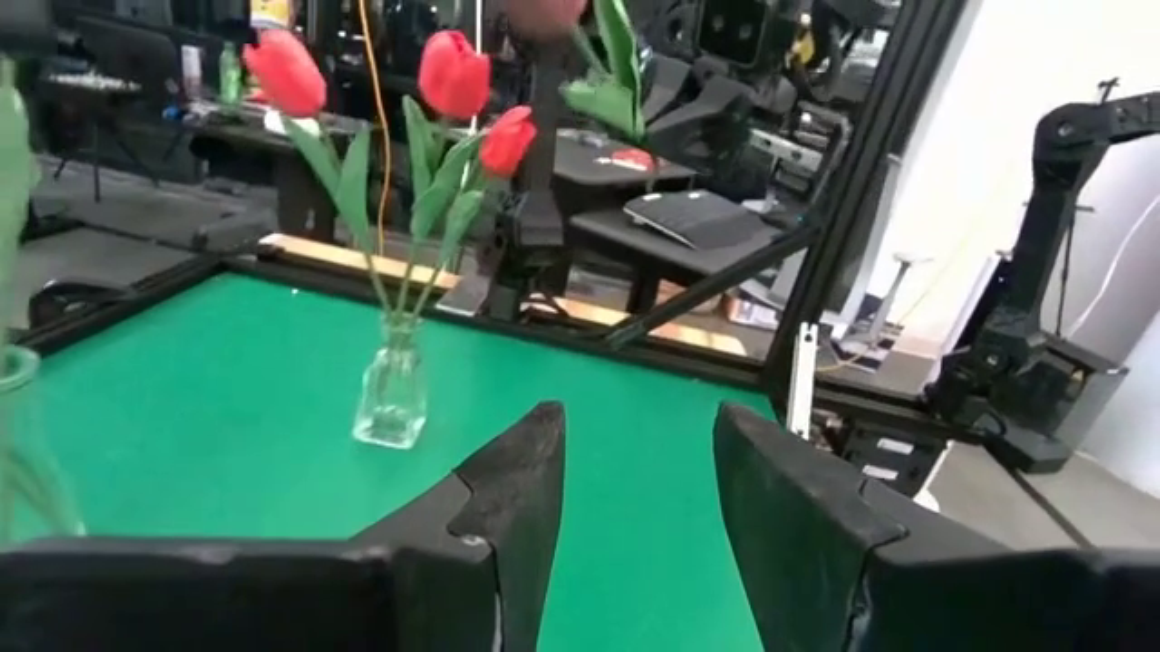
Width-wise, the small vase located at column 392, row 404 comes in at 5 centimeters.
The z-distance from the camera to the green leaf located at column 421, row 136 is 37 centimeters.
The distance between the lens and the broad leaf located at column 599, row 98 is 40 centimeters.
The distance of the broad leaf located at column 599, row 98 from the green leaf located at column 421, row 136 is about 12 centimeters.
